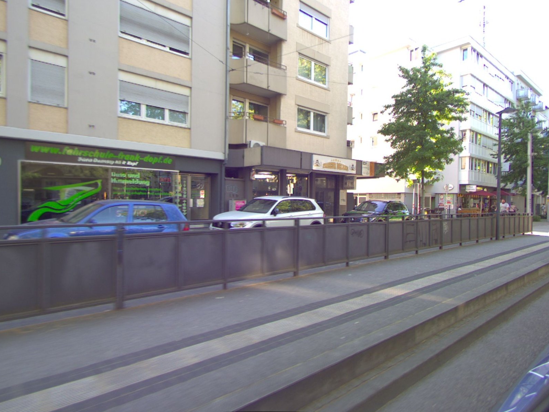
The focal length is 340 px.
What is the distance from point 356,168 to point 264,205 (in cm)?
922

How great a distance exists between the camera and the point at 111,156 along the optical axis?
1208cm

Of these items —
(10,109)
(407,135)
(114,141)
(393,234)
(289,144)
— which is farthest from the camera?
(407,135)

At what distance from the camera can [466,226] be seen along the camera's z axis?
10559 mm

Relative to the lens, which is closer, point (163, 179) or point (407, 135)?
point (163, 179)

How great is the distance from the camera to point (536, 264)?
6711mm

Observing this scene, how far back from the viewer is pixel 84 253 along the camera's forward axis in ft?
11.8

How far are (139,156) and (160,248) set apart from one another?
383 inches

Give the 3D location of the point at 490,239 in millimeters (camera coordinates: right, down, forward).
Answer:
(7301, 1090, 11703)

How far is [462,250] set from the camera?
8806mm

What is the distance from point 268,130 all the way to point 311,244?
11.3 meters

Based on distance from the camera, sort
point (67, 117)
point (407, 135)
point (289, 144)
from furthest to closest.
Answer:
point (407, 135) > point (289, 144) > point (67, 117)

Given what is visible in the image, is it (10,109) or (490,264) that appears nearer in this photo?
(490,264)

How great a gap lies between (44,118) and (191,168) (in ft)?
17.7

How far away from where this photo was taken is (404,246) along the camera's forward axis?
8.10 meters

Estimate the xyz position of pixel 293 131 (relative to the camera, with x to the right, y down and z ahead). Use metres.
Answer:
(0.98, -3.76, 17.92)

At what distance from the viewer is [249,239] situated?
504cm

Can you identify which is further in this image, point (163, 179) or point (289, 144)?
point (289, 144)

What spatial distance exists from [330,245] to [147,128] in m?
9.59

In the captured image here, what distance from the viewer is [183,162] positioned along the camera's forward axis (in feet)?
46.0

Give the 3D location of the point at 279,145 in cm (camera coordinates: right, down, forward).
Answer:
(25, -293, 1698)

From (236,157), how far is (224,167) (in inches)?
32.7

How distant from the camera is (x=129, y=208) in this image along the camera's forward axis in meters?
8.02
